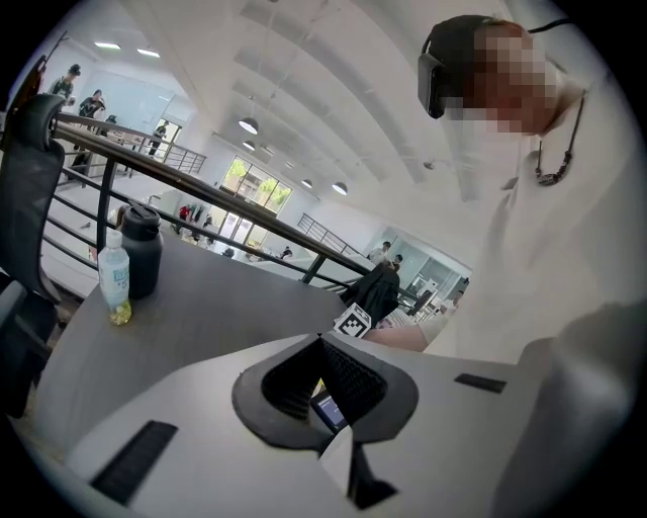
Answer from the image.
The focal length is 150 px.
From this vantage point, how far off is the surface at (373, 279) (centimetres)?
about 121.4 cm
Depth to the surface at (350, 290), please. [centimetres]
about 124.1 cm
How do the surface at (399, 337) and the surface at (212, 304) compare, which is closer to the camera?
the surface at (399, 337)
